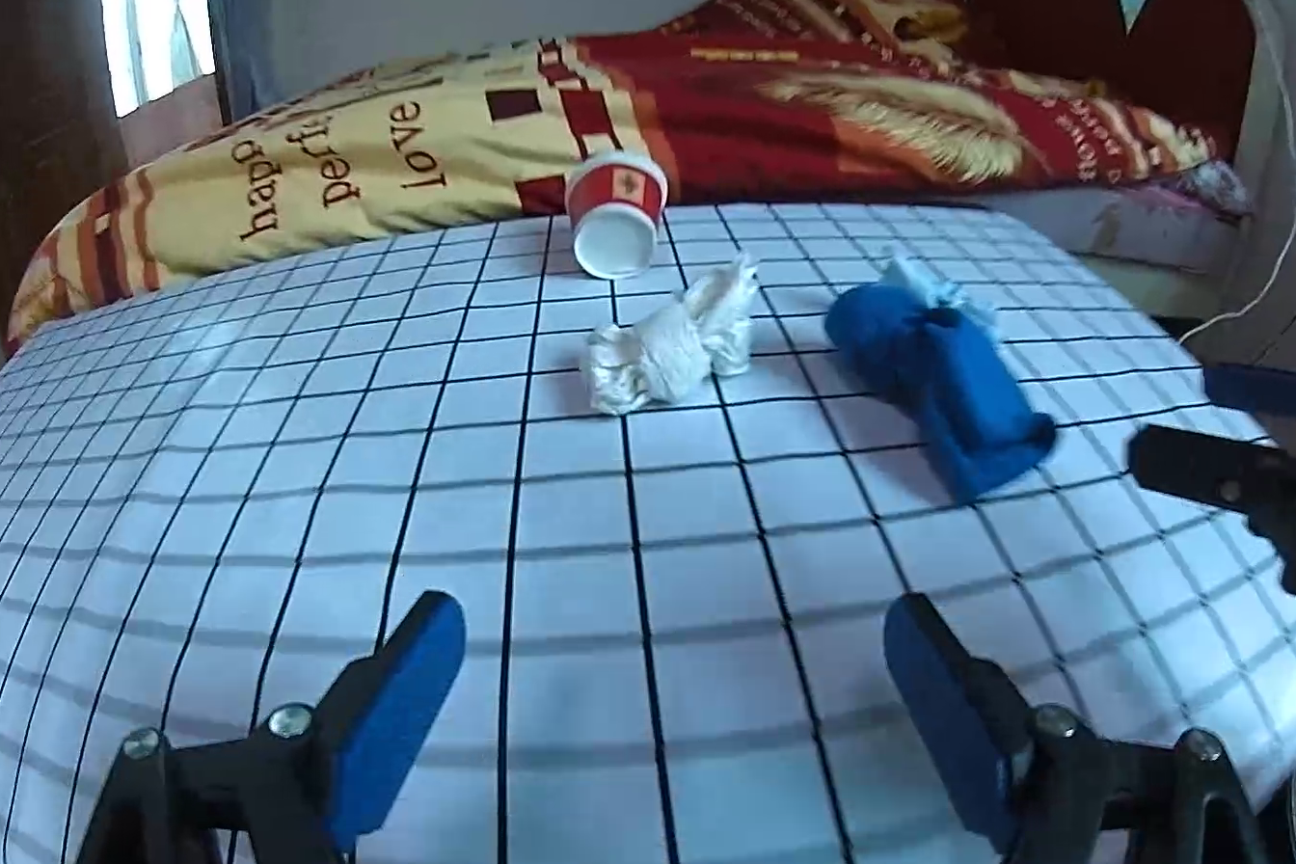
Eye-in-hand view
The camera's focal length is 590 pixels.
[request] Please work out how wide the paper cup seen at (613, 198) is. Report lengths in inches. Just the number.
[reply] 2
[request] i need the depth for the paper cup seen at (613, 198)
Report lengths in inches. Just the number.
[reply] 13
